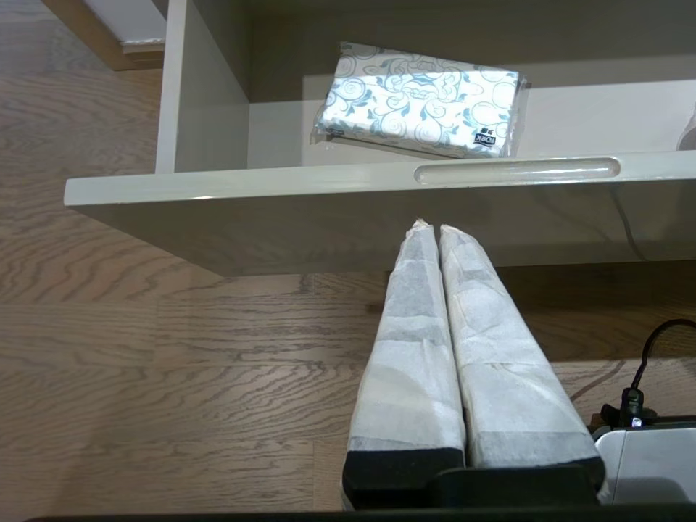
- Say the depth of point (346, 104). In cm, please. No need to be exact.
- Around 50 centimeters
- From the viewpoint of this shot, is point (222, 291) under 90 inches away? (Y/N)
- Y
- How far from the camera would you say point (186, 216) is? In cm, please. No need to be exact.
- Around 34 centimeters
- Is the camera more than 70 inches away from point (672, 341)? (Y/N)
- N
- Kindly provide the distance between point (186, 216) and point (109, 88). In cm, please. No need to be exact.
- Around 91 centimeters
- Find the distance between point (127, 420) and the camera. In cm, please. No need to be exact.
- Around 89 centimeters
